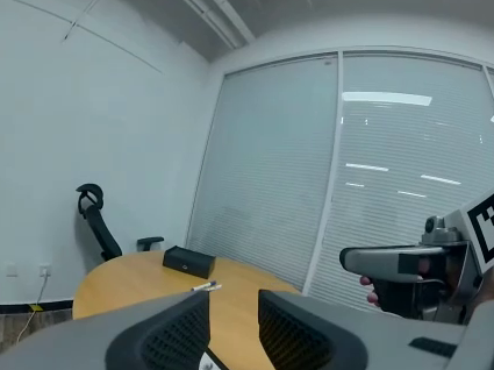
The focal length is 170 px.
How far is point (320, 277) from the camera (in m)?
1.026
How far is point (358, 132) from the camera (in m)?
0.958
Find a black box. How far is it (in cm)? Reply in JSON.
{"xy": [190, 261], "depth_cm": 87.8}
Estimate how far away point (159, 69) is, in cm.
133.8
